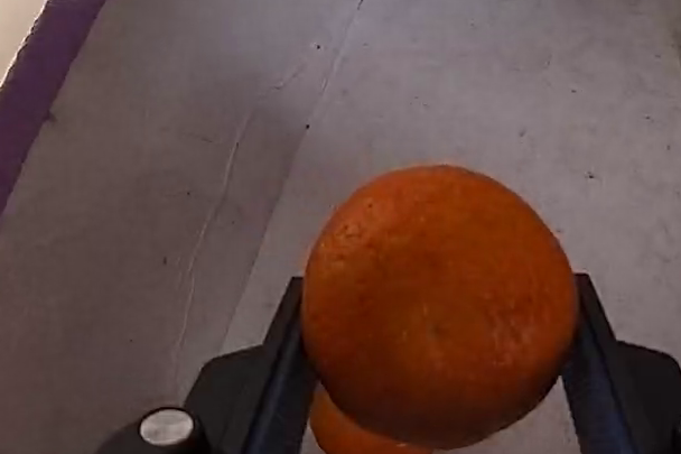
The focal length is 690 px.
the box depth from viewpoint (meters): 0.207
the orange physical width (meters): 0.041
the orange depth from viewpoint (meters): 0.093
